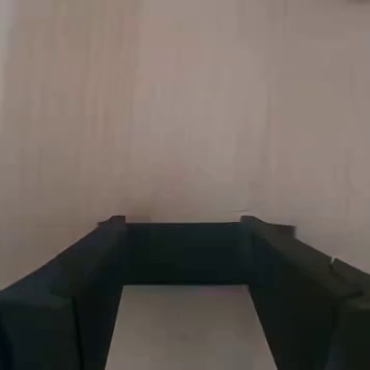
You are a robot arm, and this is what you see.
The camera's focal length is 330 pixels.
viewer distance to the small black block at (183,255) (centimetres): 10.9
jaw alignment to the small black block at (183,255) (centimetres; positive means left and down): [-0.1, 0.4]
